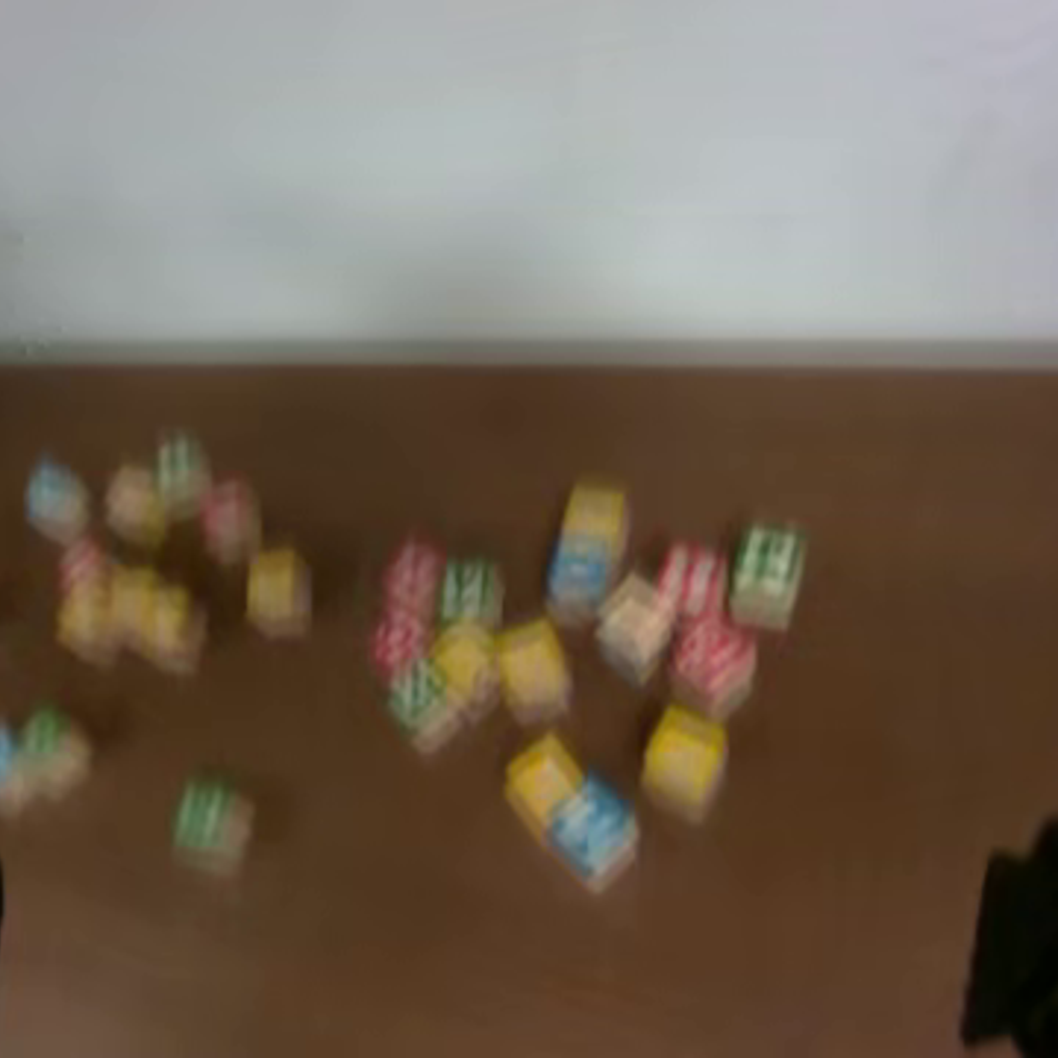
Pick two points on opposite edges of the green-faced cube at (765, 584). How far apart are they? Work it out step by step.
Actual size ≈ 5.4 cm
Endpoints: (759, 623), (775, 527)
Apparent size = sqrt((775 - 759)^2 + (623 - 527)^2) = 97 px
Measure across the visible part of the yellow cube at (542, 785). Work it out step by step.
Actual size ≈ 3.5 cm
Endpoints: (518, 809), (568, 760)
Apparent size = sqrt((568 - 518)^2 + (809 - 760)^2) = 70 px
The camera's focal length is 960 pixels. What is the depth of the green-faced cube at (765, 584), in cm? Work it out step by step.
Depth = focal length * actual size / apparent size = 960 * 5.4 / 97 = 53.4 cm
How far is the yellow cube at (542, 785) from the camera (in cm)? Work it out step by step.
Depth = focal length * actual size / apparent size = 960 * 3.5 / 70 = 48.0 cm
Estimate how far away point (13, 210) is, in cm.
71.5
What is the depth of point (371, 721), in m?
0.559
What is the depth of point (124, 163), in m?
0.640
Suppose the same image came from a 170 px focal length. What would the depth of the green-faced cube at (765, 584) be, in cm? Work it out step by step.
Depth = focal length * actual size / apparent size = 170 * 5.4 / 97 = 9.5 cm
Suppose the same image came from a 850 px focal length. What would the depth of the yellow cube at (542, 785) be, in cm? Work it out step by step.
Depth = focal length * actual size / apparent size = 850 * 3.5 / 70 = 42.5 cm
